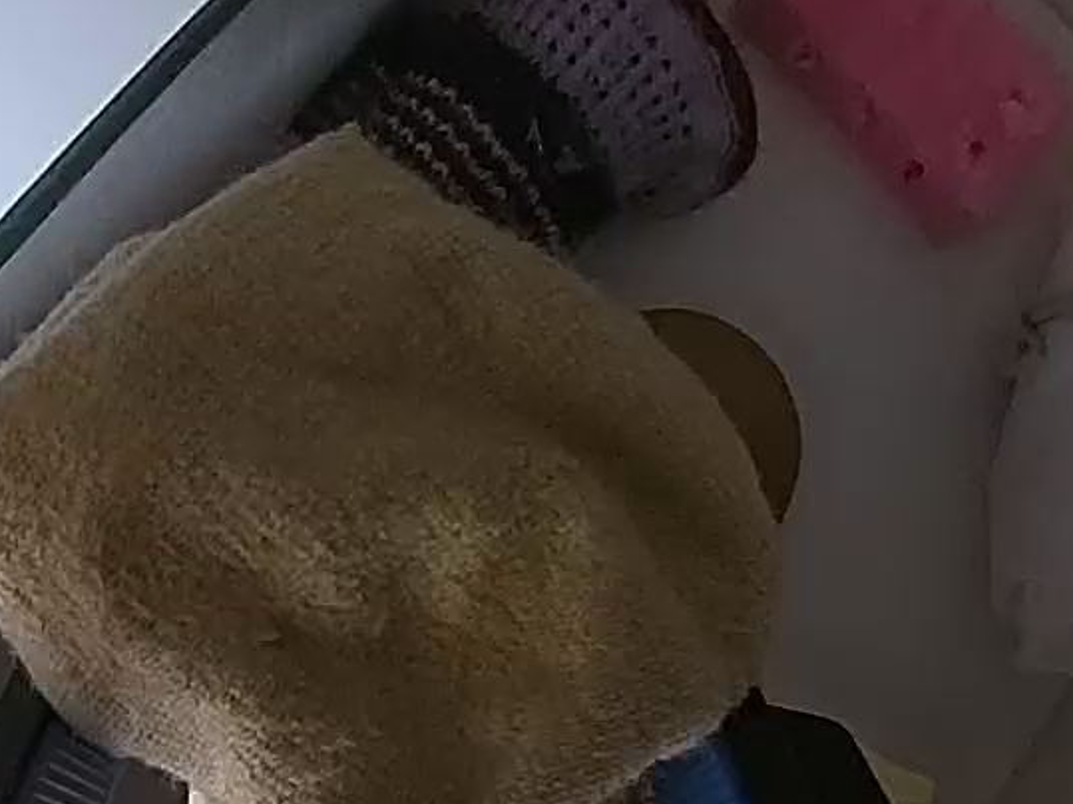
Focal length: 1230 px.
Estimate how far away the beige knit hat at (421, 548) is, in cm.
9.5
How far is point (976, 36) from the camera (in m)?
0.233
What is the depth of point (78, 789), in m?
0.094
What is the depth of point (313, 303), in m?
0.096
